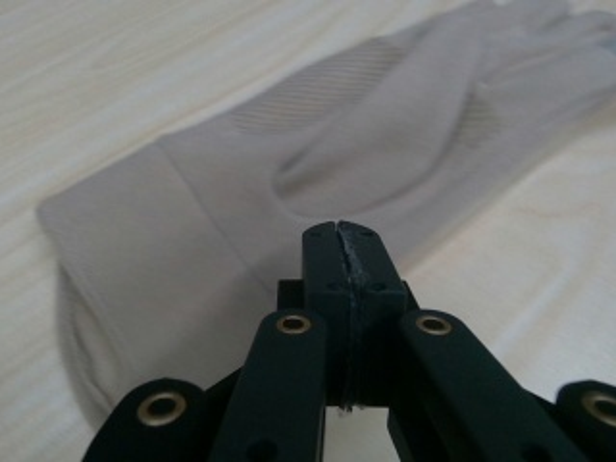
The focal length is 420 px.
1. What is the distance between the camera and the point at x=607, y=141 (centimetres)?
The camera is 16.9 centimetres from the point at x=607, y=141.
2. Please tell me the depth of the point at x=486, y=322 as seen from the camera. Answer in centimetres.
The depth is 13.2 centimetres.
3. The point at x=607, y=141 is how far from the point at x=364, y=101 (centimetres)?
Just about 9.9 centimetres.
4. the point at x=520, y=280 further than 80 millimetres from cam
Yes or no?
Yes.
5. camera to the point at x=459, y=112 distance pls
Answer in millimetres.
It's about 169 millimetres away.
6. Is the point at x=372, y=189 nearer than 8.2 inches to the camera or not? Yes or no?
Yes.
